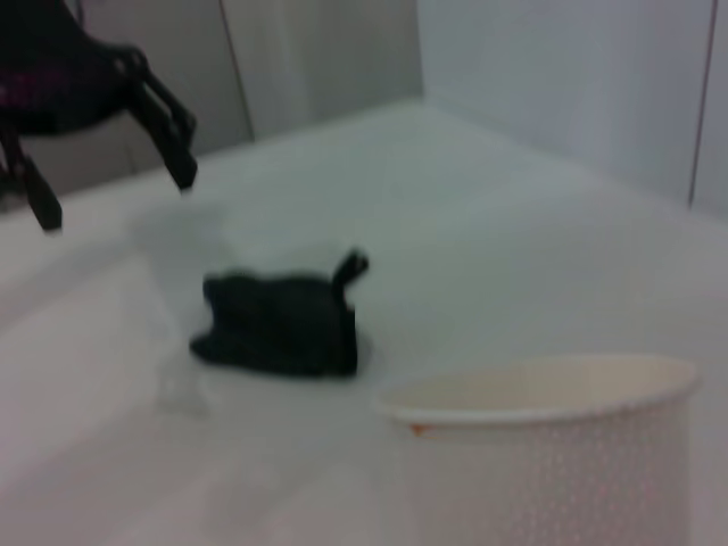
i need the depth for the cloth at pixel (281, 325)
41.4 centimeters
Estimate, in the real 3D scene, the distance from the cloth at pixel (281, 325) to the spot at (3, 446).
16.5 centimeters
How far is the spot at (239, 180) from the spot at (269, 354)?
27.5 centimeters
